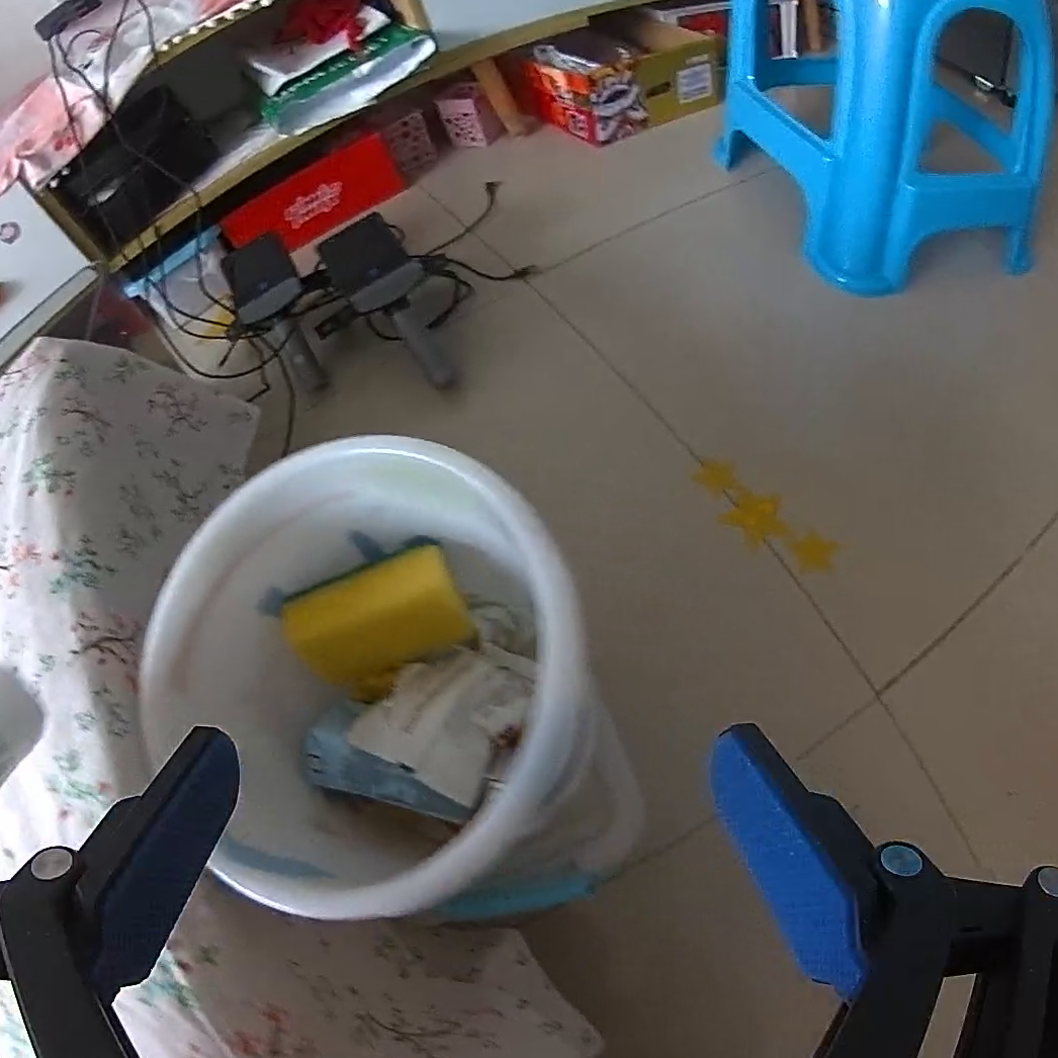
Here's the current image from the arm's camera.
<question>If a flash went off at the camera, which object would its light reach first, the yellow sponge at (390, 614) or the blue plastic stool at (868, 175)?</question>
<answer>the yellow sponge</answer>
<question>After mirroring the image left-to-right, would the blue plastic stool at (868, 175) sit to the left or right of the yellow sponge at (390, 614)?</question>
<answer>left</answer>
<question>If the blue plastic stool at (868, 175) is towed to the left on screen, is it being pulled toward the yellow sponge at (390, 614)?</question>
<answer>yes</answer>
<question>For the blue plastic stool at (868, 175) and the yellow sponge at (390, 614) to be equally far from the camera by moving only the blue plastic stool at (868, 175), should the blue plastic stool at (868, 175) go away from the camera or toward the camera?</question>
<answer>toward the camera</answer>
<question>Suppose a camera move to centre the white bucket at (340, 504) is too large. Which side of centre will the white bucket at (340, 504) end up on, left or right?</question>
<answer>right</answer>
